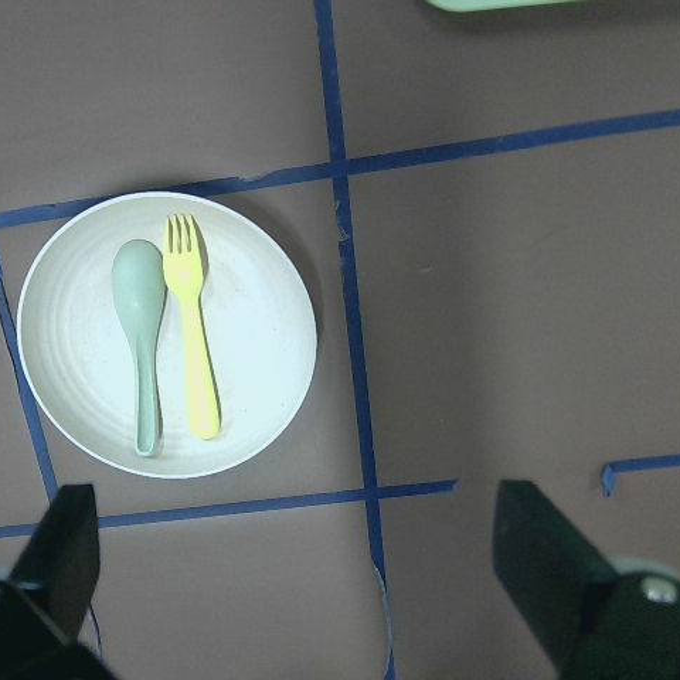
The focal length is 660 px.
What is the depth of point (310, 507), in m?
0.502
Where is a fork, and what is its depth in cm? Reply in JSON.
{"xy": [196, 342], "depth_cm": 45.0}
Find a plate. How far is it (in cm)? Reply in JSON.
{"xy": [87, 384], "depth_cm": 47.3}
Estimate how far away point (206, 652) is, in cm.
54.8
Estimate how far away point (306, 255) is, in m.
0.443
